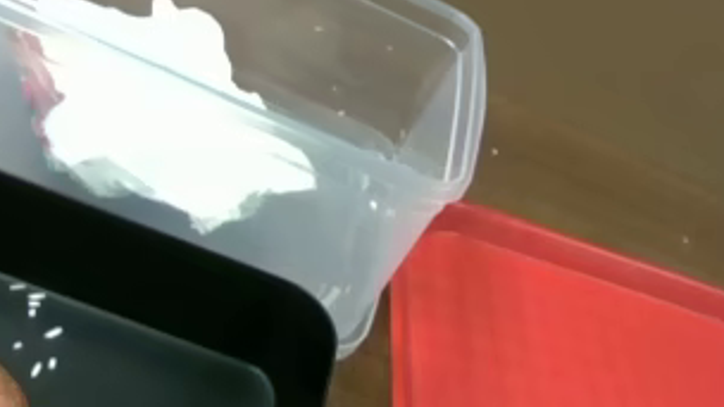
What is the Euclidean distance between the spot at column 618, row 77 and the spot at column 41, row 27? Use a full sentence. -> Taking depth into account, the spot at column 618, row 77 and the spot at column 41, row 27 are 46.9 cm apart.
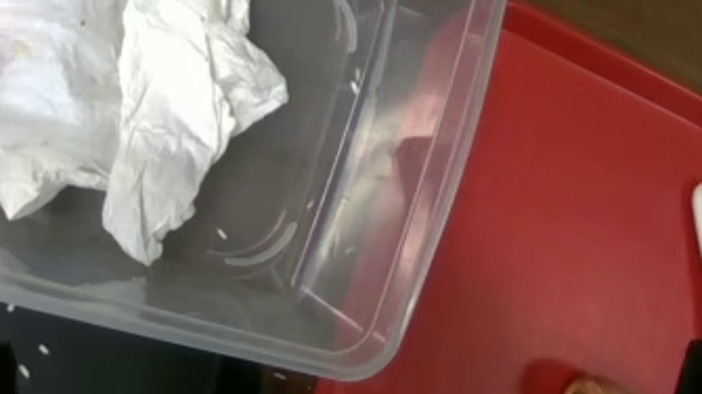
What is the Euclidean distance between the spot at column 487, row 170 and the spot at column 621, row 269? Use a full sentence. -> Taking depth into account, the spot at column 487, row 170 and the spot at column 621, row 269 are 10.9 cm apart.
